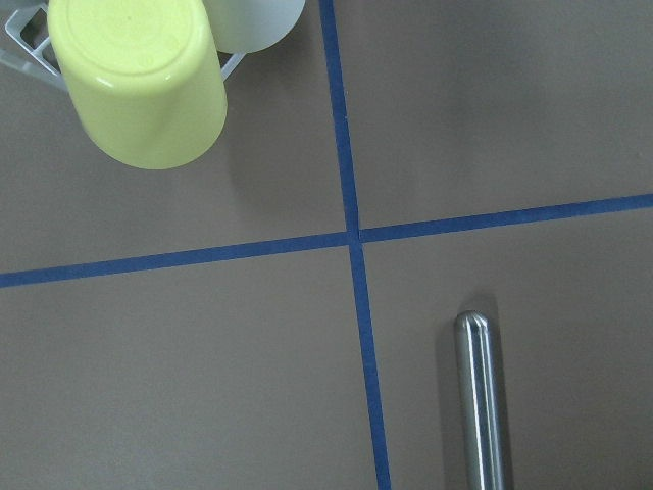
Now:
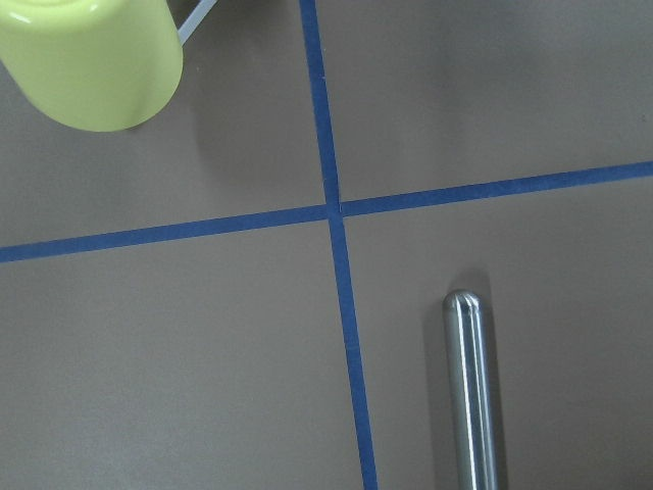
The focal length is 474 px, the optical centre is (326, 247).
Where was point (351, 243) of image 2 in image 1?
[369, 267]
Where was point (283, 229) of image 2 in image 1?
[307, 253]
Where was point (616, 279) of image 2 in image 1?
[614, 302]
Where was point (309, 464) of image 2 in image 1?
[328, 473]
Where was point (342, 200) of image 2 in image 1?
[361, 228]
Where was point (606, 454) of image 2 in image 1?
[606, 467]
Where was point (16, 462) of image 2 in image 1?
[56, 468]
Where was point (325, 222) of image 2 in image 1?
[346, 247]
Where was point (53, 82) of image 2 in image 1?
[125, 133]
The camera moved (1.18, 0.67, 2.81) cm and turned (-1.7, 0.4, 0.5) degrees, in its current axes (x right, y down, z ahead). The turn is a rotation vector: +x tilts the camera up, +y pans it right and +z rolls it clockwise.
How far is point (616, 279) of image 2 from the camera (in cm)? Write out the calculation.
In image 1: (614, 302)
Lens distortion: small
Without the rotation = (614, 302) rotated by (1.7, -0.4, -0.5) degrees = (609, 285)
Parallax in x = 609 - 616 = -7 px, too small to triangulate
Depth ~ 31.5 cm
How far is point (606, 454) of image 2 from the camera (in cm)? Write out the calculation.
In image 1: (606, 467)
Lens distortion: small
Without the rotation = (606, 467) rotated by (1.7, -0.4, -0.5) degrees = (600, 447)
Parallax in y = 447 - 454 = -7 px, too small to triangulate
Depth ~ 32.9 cm
